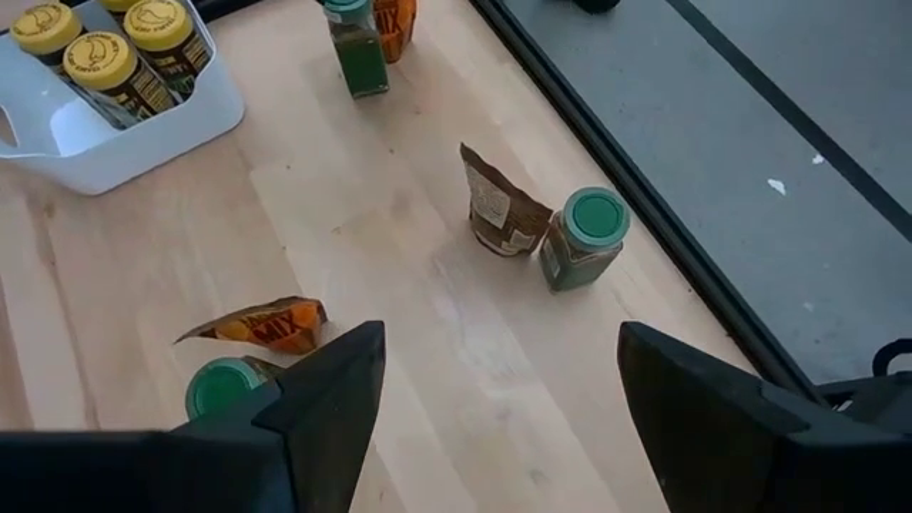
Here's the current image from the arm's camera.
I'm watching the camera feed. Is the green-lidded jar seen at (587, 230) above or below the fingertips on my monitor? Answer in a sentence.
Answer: The green-lidded jar seen at (587, 230) appears above the fingertips in the 2D image.
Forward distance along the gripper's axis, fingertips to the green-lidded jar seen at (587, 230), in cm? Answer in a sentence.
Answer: The fingertips would draw level with the green-lidded jar seen at (587, 230) after a forward move of 20.2 cm.
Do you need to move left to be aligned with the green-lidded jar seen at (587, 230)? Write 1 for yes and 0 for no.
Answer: 0
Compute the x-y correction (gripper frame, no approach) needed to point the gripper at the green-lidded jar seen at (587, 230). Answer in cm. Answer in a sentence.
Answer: Aligning the claw with the green-lidded jar seen at (587, 230) in the gripper's own frame takes 7.7 cm right and 3.6 cm down.
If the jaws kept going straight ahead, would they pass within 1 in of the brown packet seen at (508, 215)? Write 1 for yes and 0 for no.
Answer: 0
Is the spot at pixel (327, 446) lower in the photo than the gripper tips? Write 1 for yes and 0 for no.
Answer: 1.
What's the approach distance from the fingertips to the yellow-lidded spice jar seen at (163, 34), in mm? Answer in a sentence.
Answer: Looking down the gripper's axis, the fingertips are behind the yellow-lidded spice jar seen at (163, 34) by 314 mm.
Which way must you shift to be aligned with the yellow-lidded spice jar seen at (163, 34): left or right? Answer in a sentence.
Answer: With the gripper as reference, the yellow-lidded spice jar seen at (163, 34) sits to the left.
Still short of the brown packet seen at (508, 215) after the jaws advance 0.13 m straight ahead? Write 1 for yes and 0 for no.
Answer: 1
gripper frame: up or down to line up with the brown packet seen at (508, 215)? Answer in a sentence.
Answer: In gripper coordinates, the vertical direction toward the brown packet seen at (508, 215) is down.
